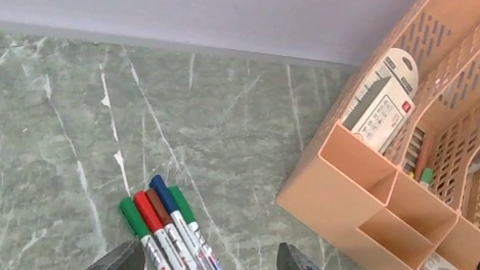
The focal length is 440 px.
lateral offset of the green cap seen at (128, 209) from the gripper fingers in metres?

0.086 m to the left.

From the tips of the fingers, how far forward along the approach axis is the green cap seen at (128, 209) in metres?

0.167 m.

